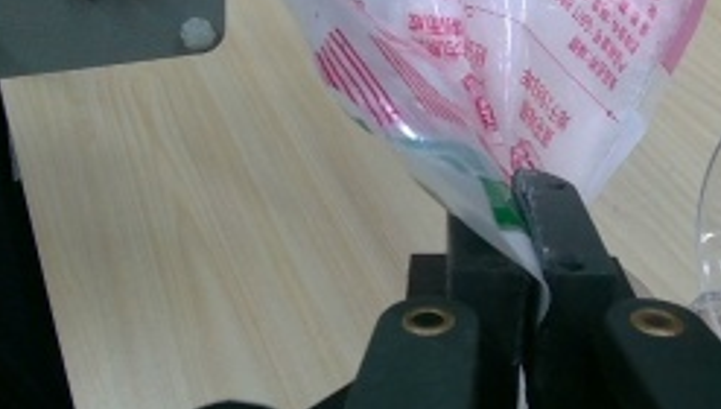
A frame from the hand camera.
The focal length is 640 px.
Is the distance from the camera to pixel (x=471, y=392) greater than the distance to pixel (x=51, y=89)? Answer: no
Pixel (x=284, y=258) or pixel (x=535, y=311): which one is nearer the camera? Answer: pixel (x=535, y=311)
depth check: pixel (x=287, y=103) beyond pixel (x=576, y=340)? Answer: yes
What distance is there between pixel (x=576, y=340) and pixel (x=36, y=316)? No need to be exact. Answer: 40 cm
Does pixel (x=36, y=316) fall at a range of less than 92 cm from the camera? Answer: yes
